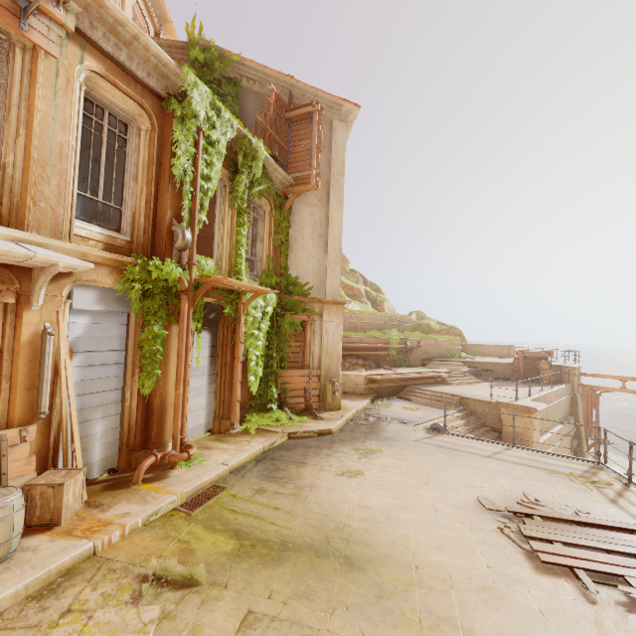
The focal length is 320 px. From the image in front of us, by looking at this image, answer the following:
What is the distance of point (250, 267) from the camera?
55.8 feet

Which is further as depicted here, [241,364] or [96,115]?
[241,364]

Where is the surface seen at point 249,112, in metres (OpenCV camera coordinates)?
(-2.59, -7.82, 12.12)

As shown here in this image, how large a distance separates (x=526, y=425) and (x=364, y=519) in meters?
10.6

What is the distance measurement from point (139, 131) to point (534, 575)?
36.1 ft

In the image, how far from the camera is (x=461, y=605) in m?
3.99

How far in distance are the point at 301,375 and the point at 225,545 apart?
7.82 meters

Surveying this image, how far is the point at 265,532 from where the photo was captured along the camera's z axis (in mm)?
5281

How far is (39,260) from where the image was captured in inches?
189

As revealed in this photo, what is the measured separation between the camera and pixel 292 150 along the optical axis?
12555 millimetres

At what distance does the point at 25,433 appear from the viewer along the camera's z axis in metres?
5.09

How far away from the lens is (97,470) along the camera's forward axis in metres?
6.48

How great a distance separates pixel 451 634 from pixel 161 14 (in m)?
21.3

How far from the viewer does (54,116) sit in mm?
5473

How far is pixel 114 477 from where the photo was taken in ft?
21.6

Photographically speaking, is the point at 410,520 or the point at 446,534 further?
the point at 410,520

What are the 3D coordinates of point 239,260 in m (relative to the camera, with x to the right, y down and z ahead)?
(-2.46, -1.81, 10.05)

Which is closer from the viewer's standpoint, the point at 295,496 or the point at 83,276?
the point at 83,276

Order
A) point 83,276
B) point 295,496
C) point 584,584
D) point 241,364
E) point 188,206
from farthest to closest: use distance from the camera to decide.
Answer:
point 241,364 > point 188,206 > point 295,496 > point 83,276 > point 584,584

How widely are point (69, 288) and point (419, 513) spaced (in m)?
7.77

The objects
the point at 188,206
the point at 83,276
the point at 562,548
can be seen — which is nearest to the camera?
the point at 562,548

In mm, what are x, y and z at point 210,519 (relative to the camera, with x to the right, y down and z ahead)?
(-1889, 3525, 5570)

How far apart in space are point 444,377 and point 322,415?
10196mm
